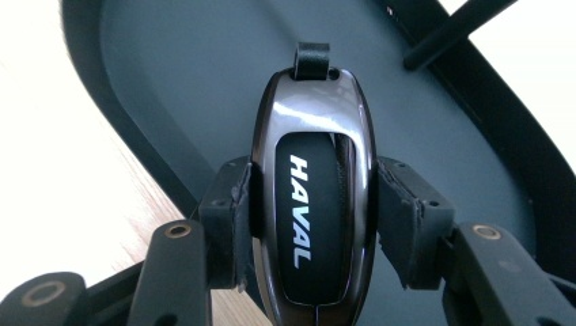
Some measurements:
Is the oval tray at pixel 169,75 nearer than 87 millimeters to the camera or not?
Nope
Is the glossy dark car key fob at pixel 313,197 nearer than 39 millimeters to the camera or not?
Nope
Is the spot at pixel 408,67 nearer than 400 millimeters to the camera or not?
Yep
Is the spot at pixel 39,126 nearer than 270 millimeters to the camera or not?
Yep
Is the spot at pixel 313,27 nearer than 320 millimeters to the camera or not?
Yep
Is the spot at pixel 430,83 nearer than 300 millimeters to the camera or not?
Yep
